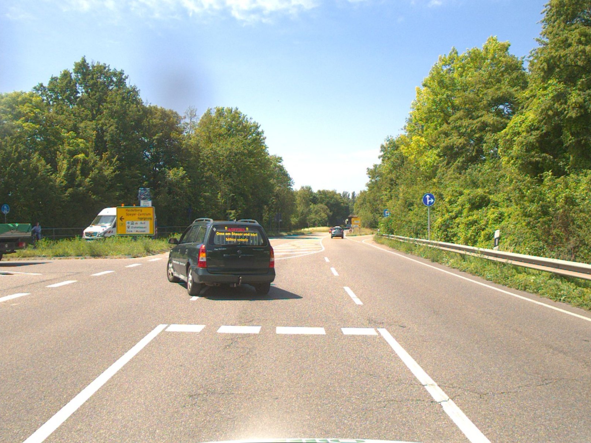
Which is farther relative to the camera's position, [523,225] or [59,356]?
[523,225]

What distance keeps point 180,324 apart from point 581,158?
17.0 metres

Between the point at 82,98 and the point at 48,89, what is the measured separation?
11.3 ft

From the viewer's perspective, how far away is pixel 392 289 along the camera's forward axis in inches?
530

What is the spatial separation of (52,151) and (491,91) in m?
38.2

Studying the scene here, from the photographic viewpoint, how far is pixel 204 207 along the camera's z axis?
6709 cm

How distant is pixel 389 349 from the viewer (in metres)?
7.21

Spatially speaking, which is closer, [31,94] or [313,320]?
[313,320]

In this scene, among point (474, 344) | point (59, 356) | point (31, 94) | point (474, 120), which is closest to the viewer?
point (59, 356)

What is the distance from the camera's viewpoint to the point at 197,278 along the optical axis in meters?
11.2

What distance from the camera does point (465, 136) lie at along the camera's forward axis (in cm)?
3543

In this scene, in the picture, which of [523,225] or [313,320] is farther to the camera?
[523,225]

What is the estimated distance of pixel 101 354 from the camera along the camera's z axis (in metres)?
6.60

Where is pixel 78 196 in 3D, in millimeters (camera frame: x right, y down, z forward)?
(-16329, -1768, 44558)

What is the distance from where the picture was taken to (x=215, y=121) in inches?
3029

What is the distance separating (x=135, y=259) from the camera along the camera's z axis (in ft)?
75.1

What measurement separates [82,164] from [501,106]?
31.9m

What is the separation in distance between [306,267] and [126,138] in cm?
3683

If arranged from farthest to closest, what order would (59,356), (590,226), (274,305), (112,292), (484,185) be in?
(484,185)
(590,226)
(112,292)
(274,305)
(59,356)

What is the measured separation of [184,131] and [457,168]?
4024cm

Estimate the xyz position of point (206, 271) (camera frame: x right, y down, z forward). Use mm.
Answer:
(-1669, 899, 11126)

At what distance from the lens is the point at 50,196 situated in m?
41.6

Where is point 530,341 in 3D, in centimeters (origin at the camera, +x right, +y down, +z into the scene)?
(303, 148, 774)
